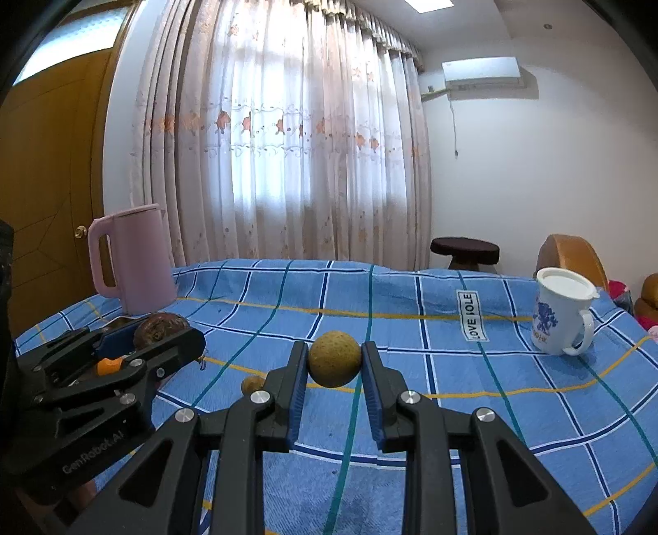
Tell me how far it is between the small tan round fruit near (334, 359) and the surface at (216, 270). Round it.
47 cm
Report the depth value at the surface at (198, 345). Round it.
13 cm
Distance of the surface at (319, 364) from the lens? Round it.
11 cm
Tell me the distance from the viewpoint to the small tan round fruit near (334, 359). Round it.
11 cm
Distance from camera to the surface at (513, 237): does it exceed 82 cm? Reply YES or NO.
YES
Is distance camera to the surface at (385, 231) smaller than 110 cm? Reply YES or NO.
NO
